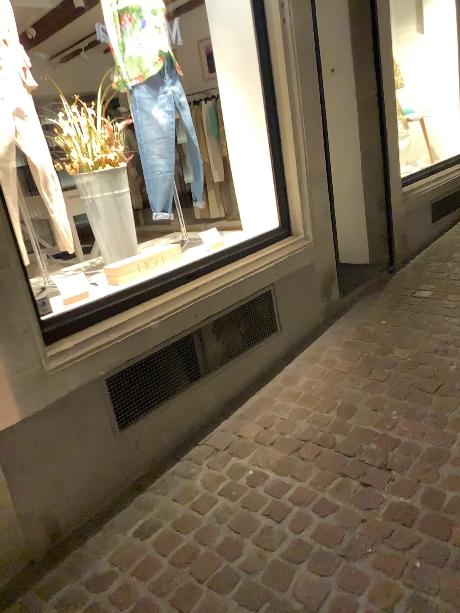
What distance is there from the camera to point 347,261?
4.00 m

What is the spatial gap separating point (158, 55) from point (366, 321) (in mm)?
1898

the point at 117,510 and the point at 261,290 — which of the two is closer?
the point at 117,510

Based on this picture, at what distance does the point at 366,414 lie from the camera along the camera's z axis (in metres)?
2.23

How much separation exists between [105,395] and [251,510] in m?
0.70

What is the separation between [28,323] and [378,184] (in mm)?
2760

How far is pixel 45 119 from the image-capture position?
261 cm

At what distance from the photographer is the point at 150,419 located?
2189 mm

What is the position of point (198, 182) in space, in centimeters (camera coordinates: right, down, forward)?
(-18, -71, 308)

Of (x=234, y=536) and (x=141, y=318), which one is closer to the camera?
(x=234, y=536)

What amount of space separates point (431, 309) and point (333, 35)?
77.9 inches

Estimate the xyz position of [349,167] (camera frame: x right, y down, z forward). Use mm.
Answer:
(897, -981, 3777)

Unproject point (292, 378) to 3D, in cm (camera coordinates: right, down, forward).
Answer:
(33, 41, 263)

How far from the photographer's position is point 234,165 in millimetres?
3166

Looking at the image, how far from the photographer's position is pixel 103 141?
2.56m

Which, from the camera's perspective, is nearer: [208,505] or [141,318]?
[208,505]

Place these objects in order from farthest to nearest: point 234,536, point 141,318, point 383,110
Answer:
point 383,110, point 141,318, point 234,536

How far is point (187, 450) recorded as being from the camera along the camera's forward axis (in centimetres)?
227

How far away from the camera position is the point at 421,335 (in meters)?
2.73

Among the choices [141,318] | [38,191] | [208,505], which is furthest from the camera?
[38,191]

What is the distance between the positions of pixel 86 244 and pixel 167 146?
708 mm

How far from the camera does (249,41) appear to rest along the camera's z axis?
9.24ft

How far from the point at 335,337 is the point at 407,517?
1342 mm
